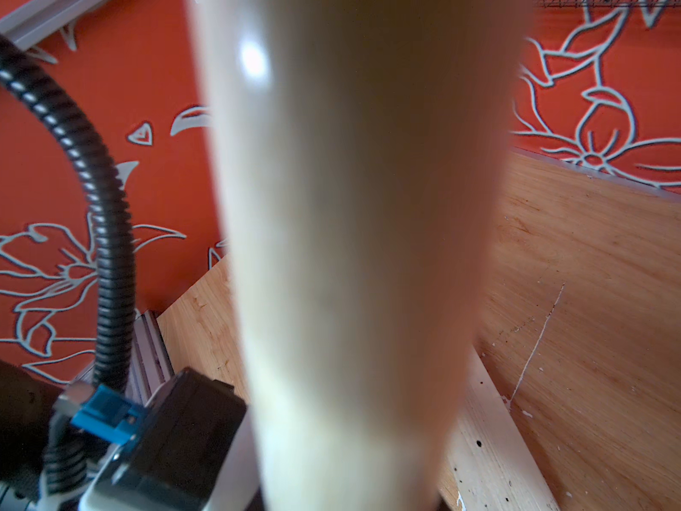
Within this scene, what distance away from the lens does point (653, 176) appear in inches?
16.40

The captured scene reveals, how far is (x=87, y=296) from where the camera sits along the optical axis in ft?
1.83

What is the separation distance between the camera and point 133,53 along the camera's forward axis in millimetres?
443

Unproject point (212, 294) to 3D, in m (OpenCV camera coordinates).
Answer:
(-0.267, 0.076, 0.605)

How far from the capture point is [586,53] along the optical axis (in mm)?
381

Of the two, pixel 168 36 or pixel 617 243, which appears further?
pixel 168 36

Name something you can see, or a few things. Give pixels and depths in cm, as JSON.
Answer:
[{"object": "wood block", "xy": [491, 446], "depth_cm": 32.4}]

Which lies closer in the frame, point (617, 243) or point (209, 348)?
point (617, 243)

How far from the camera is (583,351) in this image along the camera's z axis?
1.112 feet

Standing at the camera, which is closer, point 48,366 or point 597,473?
point 597,473

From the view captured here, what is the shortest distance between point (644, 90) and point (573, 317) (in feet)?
0.96

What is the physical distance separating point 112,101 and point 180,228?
0.23 m

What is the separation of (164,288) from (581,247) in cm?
78.4

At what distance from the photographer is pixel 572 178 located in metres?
0.46

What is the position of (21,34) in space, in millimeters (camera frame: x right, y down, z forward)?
(-401, -259, 363)

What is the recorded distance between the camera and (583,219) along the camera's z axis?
1.373ft

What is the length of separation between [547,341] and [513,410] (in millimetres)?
93

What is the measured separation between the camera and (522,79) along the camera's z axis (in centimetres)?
46.4
